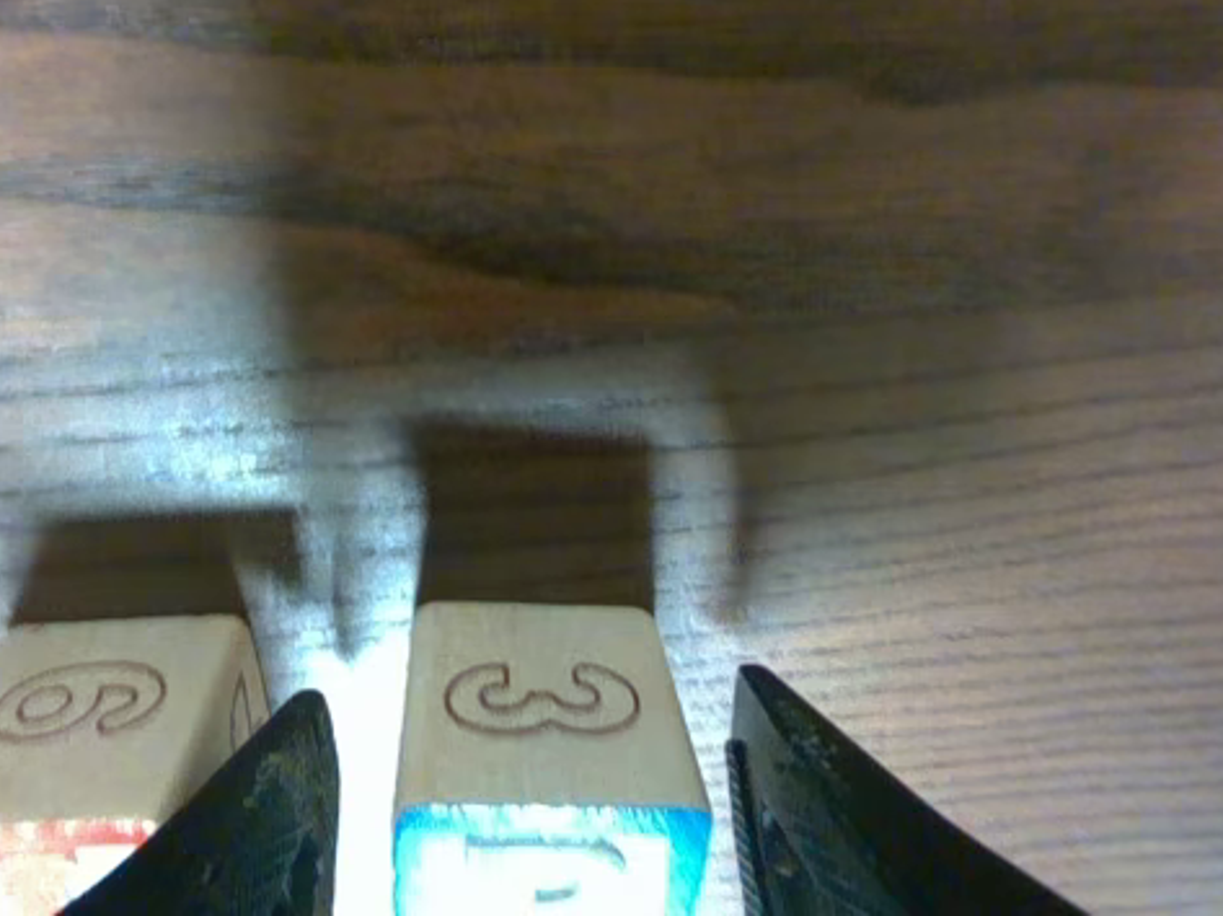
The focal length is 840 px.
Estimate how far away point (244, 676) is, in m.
0.099
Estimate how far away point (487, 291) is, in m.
0.086
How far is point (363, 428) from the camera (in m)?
0.092
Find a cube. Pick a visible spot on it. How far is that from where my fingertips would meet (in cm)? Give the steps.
Where the fingertips would meet: at (509, 754), depth ≈ 9.5 cm
Cube: at (552, 803), depth ≈ 7.7 cm
Forward = object depth − fingertip depth = 7.7 − 9.5 = -1.8 cm
Right of the fingertips ≈ 0.4 cm
Down from the fingertips ≈ -0.2 cm
Straight-line distance = √(forward² + right² + down²) = √((-1.8)² + 0.4² + (-0.2)²) = 1.9 cm
